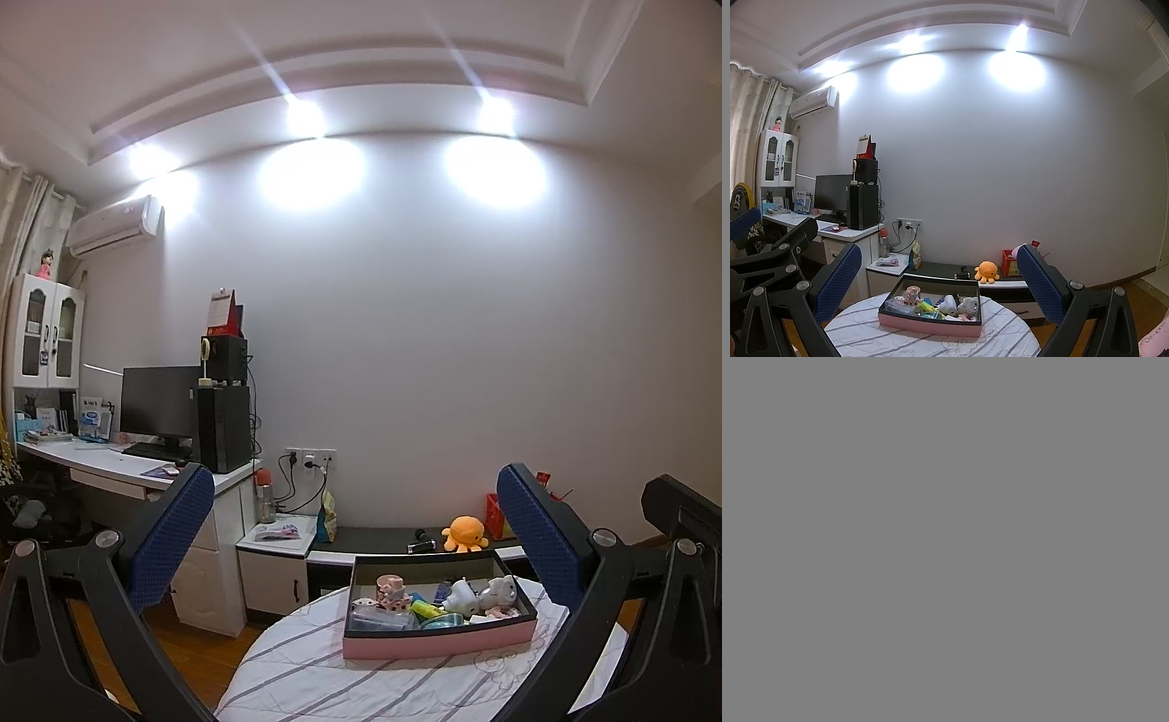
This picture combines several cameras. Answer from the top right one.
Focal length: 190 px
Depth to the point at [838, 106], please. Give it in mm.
Approximately 1842 millimetres.
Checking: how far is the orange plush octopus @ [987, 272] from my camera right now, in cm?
Approximately 123.6 centimetres.
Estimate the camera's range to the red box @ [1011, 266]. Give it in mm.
Approximately 1298 millimetres.
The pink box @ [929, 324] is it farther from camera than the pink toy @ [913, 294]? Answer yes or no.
No.
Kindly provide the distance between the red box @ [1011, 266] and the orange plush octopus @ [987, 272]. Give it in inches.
Approximately 8.7 inches.
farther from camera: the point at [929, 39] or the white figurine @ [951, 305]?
The point at [929, 39].
